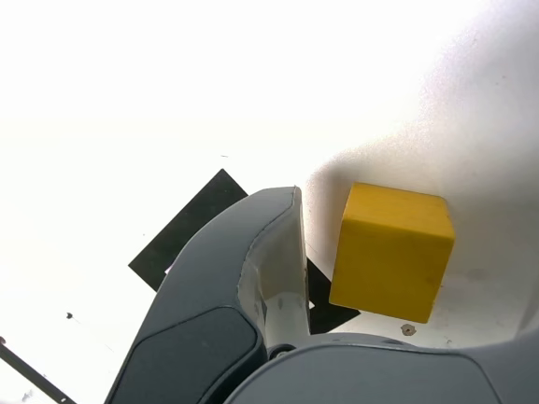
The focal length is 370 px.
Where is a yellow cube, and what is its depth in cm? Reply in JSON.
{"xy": [397, 233], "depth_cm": 13.0}
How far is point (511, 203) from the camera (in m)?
0.155
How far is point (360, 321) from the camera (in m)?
0.202
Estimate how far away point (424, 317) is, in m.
0.142
